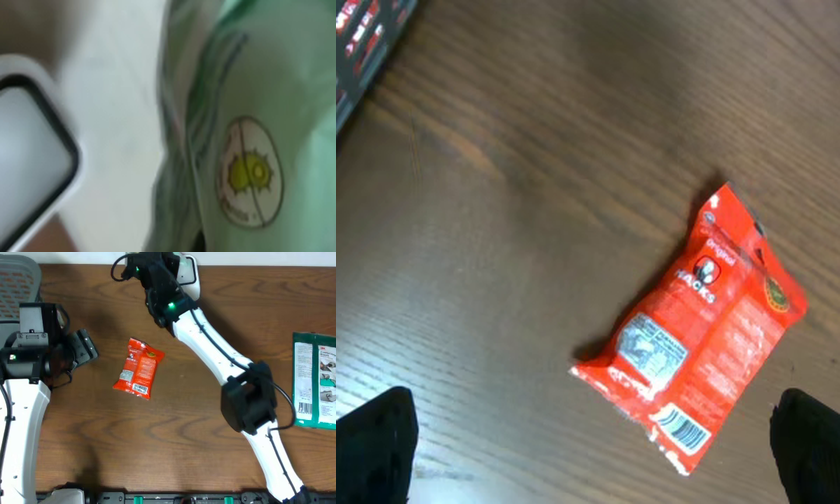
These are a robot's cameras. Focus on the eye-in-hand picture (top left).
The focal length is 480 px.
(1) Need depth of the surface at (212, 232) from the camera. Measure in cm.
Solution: About 7.1 centimetres
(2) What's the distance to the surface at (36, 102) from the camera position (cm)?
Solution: About 22.7 centimetres
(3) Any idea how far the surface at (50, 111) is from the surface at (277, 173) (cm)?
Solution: About 18.3 centimetres
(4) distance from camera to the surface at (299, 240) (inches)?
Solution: About 2.6 inches
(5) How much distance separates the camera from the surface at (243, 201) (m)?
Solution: About 0.068 metres
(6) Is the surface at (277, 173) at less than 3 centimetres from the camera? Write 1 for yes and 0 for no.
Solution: 0
